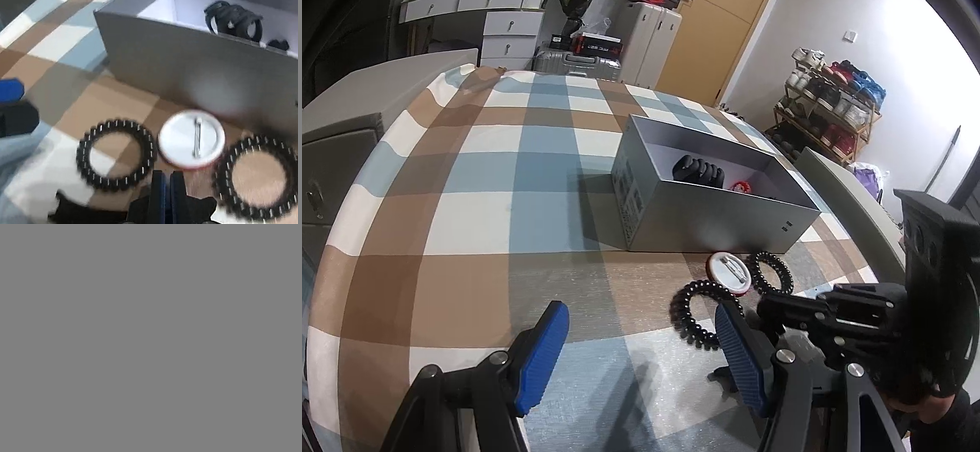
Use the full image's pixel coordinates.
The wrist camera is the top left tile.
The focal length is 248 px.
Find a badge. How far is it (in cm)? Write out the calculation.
Location: (192, 142)
Opposite edges: (158, 142), (225, 136)
Size in the image = √((225 - 158)² + (142 - 136)²) = 67 px
True size ≈ 4.1 cm
Distance from the camera = focal length × true size / size in the image = 248 × 4.1 / 67 = 15.2 cm
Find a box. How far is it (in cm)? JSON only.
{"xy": [244, 92], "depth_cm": 12.9}
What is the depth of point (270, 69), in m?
0.108
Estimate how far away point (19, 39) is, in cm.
29.2
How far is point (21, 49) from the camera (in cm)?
27.1
